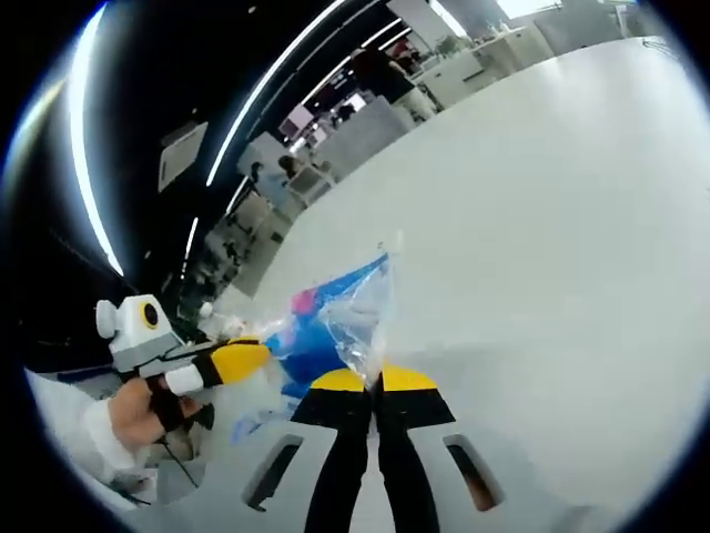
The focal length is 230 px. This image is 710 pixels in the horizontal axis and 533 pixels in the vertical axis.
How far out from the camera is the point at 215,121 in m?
2.937

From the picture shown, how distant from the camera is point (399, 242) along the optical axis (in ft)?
1.183

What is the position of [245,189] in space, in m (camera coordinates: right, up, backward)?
(-2.846, 1.631, -4.779)

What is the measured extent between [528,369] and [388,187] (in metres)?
0.489

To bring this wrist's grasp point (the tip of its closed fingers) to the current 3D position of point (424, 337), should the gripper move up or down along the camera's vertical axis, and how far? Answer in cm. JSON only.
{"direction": "down", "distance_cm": 2.2}

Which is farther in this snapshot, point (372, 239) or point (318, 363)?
point (372, 239)

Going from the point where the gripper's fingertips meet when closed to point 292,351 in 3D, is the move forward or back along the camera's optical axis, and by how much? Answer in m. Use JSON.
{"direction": "forward", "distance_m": 0.024}

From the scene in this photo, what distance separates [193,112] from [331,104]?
200.9 centimetres

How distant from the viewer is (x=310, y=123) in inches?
122.24

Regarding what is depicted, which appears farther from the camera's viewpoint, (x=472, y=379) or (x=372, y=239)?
(x=372, y=239)

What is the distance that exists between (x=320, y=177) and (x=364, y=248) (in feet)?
8.480

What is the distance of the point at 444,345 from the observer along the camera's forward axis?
19.9cm

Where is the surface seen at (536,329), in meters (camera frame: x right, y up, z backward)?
(0.132, -0.055, -0.144)

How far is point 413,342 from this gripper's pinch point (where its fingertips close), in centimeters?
11.1

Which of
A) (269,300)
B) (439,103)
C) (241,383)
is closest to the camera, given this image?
(241,383)

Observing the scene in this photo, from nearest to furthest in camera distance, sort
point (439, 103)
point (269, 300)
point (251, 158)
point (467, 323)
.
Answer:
point (467, 323) < point (269, 300) < point (439, 103) < point (251, 158)

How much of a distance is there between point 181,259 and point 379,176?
5.959 m

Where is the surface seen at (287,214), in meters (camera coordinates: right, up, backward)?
(-1.333, 0.742, -3.714)

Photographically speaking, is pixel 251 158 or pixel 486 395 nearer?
pixel 486 395

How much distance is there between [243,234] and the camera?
4.895m

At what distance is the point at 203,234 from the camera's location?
458.6 cm

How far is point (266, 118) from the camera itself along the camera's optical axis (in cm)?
455.0

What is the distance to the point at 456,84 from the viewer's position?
2075 millimetres

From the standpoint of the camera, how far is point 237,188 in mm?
4677

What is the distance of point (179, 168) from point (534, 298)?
4.079 metres

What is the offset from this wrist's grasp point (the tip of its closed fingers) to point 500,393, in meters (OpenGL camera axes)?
(0.088, -0.045, -0.006)

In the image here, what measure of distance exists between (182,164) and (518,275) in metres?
4.092
